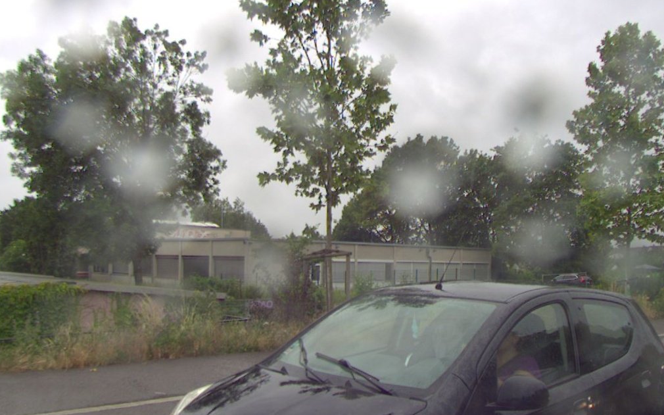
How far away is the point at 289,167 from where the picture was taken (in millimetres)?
12079

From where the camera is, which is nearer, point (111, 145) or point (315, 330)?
point (315, 330)

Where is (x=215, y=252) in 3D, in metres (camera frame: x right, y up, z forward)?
(-8.99, -3.30, 49.77)

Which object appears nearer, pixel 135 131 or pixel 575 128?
pixel 575 128

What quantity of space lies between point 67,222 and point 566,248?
47994 mm

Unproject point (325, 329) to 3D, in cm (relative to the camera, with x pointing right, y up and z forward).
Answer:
(-4, -73, 400)

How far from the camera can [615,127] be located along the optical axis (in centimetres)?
1990

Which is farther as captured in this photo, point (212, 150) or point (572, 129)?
point (212, 150)

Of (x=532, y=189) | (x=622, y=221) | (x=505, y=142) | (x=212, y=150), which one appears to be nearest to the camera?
(x=622, y=221)

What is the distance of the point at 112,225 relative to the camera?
102 ft

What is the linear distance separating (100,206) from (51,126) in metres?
4.06

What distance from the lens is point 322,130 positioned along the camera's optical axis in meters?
13.0

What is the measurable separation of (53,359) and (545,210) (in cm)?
5974

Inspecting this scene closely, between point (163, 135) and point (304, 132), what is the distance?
2577cm

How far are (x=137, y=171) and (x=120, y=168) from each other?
8.64 ft

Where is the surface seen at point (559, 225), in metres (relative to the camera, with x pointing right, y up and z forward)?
(20.73, -1.68, 60.48)

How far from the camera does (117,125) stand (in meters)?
33.0

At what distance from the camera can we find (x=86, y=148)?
32059 millimetres

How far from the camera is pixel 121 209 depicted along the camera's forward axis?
32.9 m

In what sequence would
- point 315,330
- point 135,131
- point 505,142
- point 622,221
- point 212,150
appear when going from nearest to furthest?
point 315,330 → point 622,221 → point 212,150 → point 135,131 → point 505,142

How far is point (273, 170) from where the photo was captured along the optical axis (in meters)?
12.2

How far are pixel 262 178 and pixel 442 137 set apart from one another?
67673mm

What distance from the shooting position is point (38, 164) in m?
33.9
